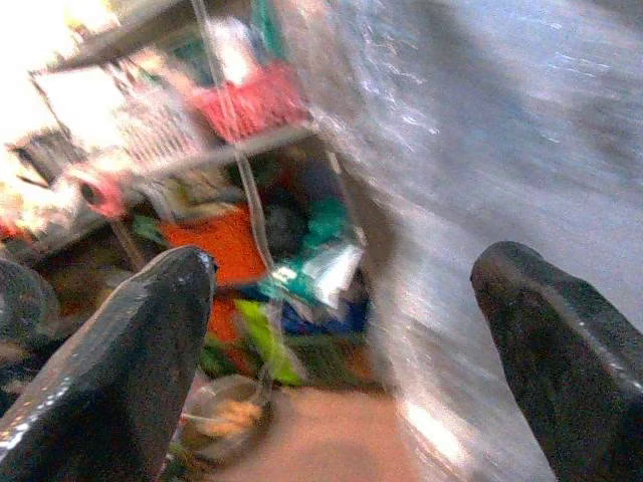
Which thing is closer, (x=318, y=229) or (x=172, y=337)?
(x=172, y=337)

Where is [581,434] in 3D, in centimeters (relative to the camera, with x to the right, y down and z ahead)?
(4.1, 3.1, 6.4)

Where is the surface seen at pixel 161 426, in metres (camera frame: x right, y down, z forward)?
(-0.028, 0.033, 0.070)

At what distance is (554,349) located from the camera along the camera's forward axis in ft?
0.228

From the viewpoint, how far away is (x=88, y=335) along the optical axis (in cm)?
6.3

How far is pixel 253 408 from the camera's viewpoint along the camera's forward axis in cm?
108.9

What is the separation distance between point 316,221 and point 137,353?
90.2cm

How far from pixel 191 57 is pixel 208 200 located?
32.9 centimetres

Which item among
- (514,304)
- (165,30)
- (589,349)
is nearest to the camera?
(589,349)

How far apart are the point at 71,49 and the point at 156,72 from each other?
0.577 ft

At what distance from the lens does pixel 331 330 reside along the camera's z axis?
39.27 inches

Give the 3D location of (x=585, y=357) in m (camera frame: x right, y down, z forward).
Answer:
(0.040, 0.019, 0.062)

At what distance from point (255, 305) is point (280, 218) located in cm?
25.7

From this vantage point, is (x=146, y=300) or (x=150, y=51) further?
(x=150, y=51)

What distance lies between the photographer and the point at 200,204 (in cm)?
101.5

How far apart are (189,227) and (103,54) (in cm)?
43.6

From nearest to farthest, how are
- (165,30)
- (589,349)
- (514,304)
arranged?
(589,349)
(514,304)
(165,30)

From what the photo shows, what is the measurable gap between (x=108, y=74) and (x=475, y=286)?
1.141m

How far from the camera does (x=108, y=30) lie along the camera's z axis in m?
0.849

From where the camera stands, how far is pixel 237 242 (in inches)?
38.42

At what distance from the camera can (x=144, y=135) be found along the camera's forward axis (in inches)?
36.68

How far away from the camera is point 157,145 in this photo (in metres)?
0.937
